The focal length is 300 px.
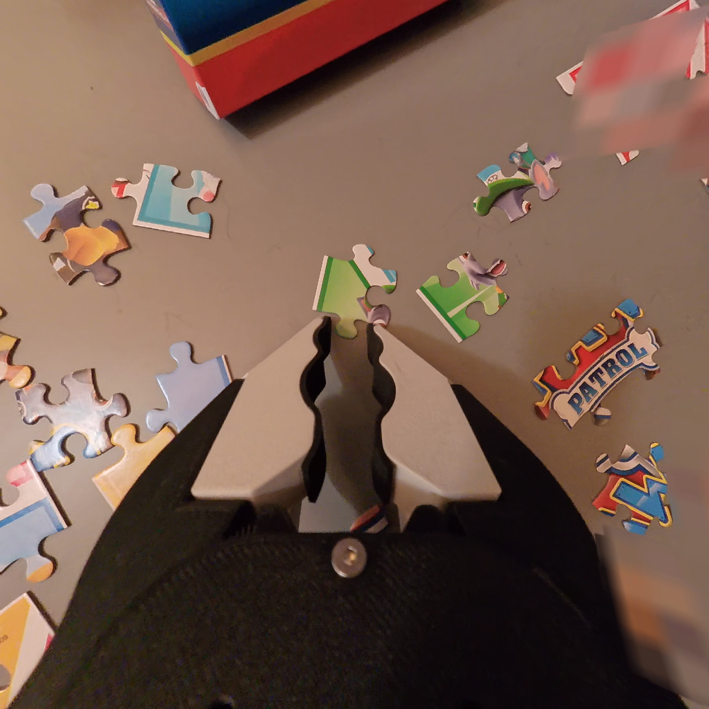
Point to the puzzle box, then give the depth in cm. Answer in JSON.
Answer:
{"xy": [287, 50], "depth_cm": 13.8}

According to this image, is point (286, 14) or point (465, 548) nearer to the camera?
point (465, 548)

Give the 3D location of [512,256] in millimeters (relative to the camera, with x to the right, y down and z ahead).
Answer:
(89, -55, 167)

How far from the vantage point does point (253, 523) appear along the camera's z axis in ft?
0.204

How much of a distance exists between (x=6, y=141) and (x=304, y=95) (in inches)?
5.92

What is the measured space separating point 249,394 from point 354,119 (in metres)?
0.165

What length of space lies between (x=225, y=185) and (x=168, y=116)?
4.8cm

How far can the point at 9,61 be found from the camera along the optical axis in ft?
0.496

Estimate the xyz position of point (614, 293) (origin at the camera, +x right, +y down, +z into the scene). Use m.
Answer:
(0.149, -0.035, 0.170)

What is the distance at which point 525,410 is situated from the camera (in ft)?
0.521

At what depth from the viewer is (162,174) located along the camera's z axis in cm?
15.3

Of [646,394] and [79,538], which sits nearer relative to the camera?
[79,538]

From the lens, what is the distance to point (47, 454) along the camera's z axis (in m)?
0.136

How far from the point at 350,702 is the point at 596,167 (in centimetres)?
25.3

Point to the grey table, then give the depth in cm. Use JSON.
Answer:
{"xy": [268, 192], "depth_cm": 15.8}

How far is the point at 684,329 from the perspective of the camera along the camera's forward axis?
0.171 meters

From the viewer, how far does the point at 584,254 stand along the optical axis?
0.561ft

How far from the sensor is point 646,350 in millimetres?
168

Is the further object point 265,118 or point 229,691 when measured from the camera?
point 265,118
